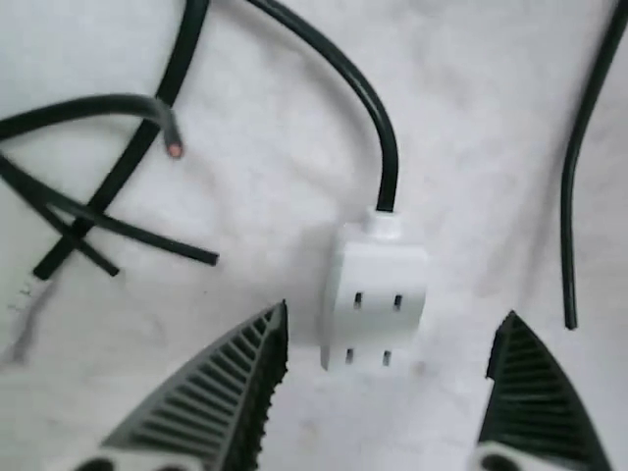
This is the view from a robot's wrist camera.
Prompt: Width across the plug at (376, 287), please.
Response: 3.2 cm.

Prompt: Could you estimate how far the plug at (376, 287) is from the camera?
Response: 13.9 cm.

